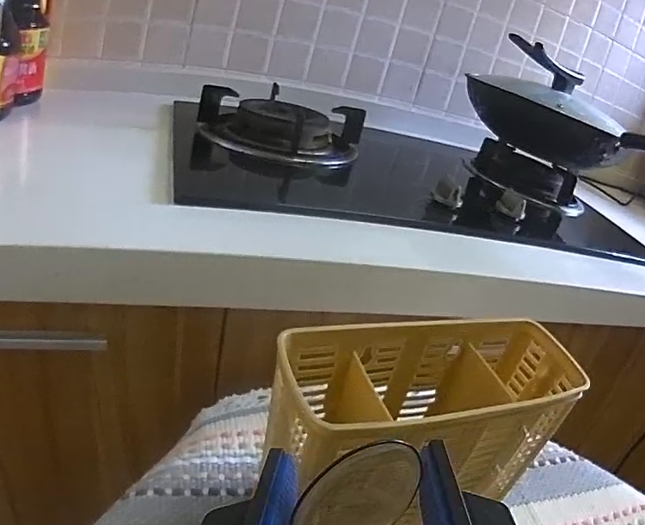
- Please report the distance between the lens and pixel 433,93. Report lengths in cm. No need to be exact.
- 101 centimeters from the camera.
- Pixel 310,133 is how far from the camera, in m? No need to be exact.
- Roughly 0.66 meters.
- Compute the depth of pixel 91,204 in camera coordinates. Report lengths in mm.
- Depth: 424 millimeters.
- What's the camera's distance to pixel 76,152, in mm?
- It's about 529 millimeters away.
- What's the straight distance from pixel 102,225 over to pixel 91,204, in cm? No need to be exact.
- It's about 4 centimeters.
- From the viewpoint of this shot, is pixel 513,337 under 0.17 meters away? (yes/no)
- No
